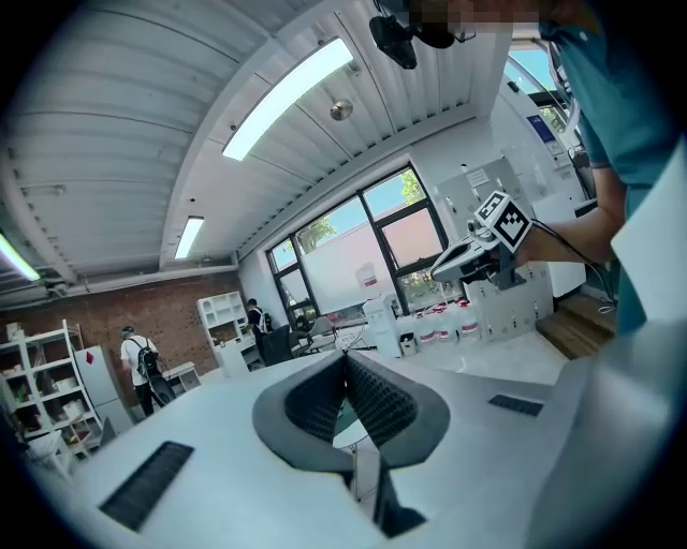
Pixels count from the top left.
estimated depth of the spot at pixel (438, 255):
2.49 m.
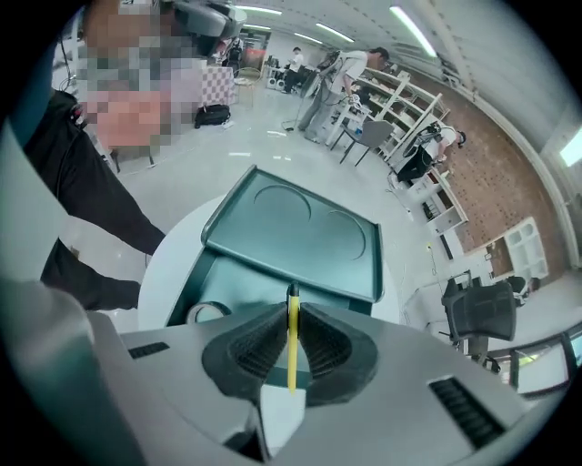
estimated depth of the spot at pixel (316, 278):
0.17 m.
